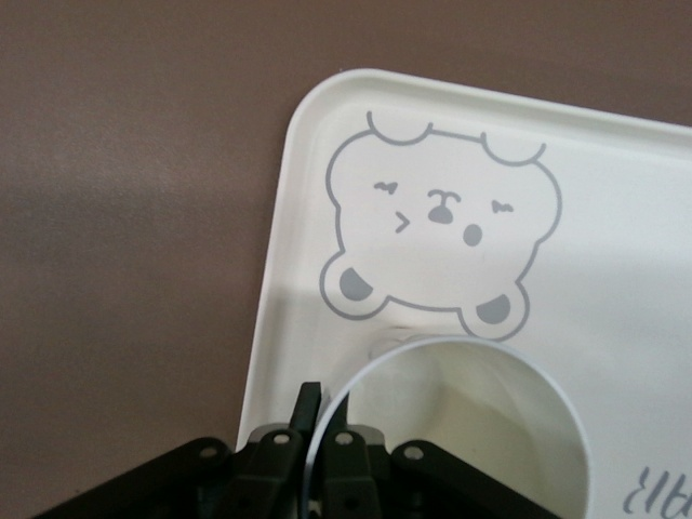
Work out how far the upright cup located at (487, 431) is from pixel (210, 410).
A: 21 centimetres
B: 7 centimetres
C: 12 centimetres
-> C
What distance is pixel (294, 207) from the camera at?
A: 10 centimetres
B: 5 centimetres
C: 18 centimetres
D: 34 centimetres
-> C
Tell me how far into the scene the upright cup located at (487, 431) sits, measured from the camera.
A: 106 centimetres
B: 58 centimetres
C: 17 centimetres
D: 31 centimetres
-> C
Is pixel (210, 410) nearer the camera than pixel (581, 460), or is it the reverse?
A: pixel (581, 460)
B: pixel (210, 410)
-> A
Does pixel (41, 175) fall at a range of less than 30 centimetres from the camera?
A: No
B: Yes
-> B
Give me the range from the camera to pixel (519, 253).
A: 18 centimetres
B: 131 centimetres
C: 68 centimetres
D: 35 centimetres
-> A
Estimate the distance that separates pixel (157, 269) and pixel (294, 207).
A: 10 centimetres
B: 7 centimetres
C: 5 centimetres
-> B
